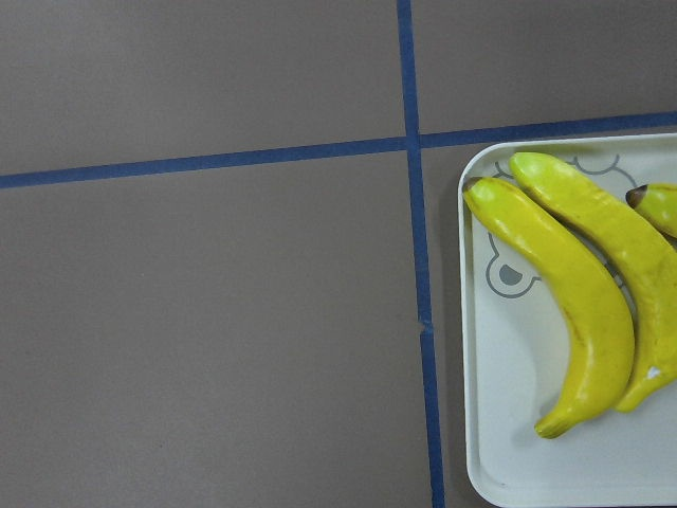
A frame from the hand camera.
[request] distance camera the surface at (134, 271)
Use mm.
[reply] Close to 382 millimeters.
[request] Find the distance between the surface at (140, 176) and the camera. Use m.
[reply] Depth: 0.375 meters.
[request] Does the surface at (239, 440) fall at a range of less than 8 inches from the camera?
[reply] Nope.
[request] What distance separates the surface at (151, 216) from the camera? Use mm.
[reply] 377 millimeters, roughly.
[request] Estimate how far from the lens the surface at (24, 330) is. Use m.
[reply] 0.393 meters.
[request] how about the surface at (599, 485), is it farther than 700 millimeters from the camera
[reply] Nope.
